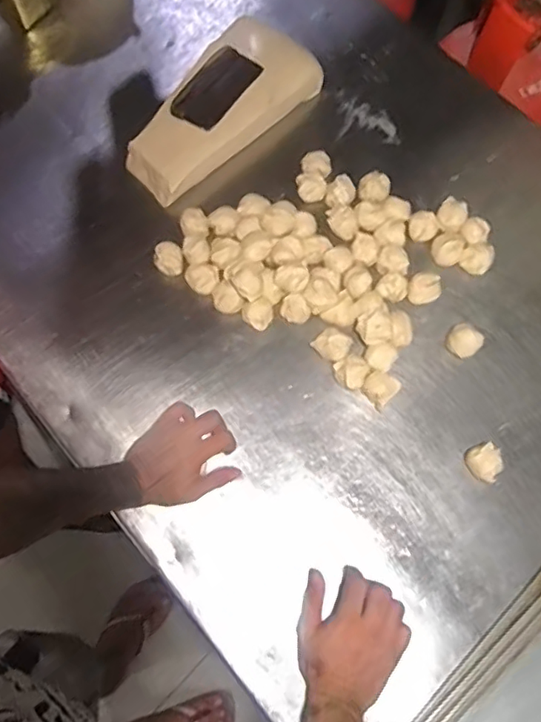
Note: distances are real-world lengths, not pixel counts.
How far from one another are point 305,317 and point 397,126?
372 mm

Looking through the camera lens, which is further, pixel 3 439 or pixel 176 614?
pixel 176 614

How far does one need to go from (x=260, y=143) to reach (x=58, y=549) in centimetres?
106.6

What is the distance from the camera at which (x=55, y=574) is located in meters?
1.364

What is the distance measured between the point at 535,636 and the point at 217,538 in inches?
14.77

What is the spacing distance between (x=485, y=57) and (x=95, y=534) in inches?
52.85

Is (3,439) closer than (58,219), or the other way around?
(58,219)

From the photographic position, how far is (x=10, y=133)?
0.877m

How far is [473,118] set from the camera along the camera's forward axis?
0.904 m

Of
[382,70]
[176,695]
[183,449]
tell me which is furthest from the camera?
[176,695]

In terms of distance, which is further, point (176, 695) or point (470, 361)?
point (176, 695)

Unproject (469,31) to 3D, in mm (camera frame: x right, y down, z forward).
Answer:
(399, -661, 1141)

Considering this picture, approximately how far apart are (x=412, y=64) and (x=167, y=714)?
55.08 inches

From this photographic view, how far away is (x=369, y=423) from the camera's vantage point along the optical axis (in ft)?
2.389

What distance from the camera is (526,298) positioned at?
0.770m

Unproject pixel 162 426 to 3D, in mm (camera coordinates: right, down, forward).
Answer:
(-129, 79, 683)

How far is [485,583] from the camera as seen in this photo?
670mm

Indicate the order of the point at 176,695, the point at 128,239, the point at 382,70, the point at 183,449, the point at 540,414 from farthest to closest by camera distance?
the point at 176,695 → the point at 382,70 → the point at 128,239 → the point at 540,414 → the point at 183,449

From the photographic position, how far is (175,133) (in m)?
0.827

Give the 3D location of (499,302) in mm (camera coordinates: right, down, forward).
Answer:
(312, -79, 773)

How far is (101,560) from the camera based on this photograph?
1.395 metres

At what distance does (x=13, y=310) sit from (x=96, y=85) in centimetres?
39.5

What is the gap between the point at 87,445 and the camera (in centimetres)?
70.9
